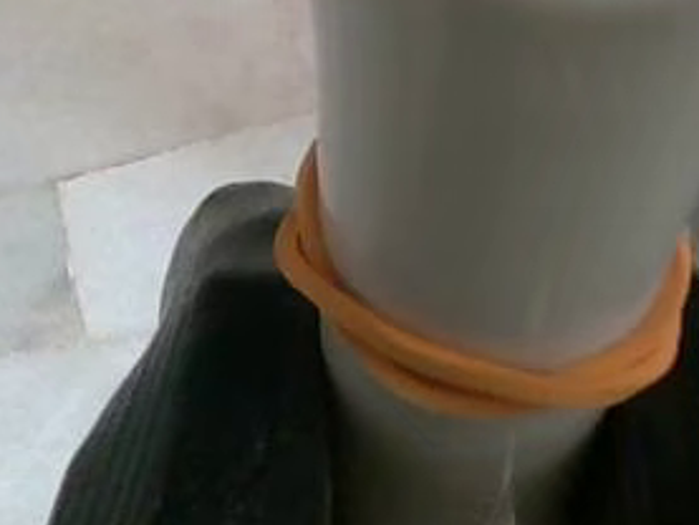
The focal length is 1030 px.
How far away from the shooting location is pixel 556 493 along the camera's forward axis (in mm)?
73

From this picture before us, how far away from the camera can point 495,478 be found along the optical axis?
0.07 m

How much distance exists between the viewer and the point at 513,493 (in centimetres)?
7.2

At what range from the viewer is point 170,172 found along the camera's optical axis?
26.33 inches

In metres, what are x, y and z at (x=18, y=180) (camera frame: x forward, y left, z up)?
(0.693, 0.223, 0.056)

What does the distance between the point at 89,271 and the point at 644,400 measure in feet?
2.17

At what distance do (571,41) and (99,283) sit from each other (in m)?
0.67

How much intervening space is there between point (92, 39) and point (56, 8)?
31 millimetres

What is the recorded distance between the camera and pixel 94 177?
2.236ft

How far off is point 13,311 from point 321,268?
690mm

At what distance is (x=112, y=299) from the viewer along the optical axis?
69.8 cm

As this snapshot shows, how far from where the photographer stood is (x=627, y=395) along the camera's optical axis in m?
0.06

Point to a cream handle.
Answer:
[493, 142]

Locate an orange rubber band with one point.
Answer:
(483, 377)

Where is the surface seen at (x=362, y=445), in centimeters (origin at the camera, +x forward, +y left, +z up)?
(7.0, -0.1, -1.2)

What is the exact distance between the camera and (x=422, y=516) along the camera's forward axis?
0.247 ft
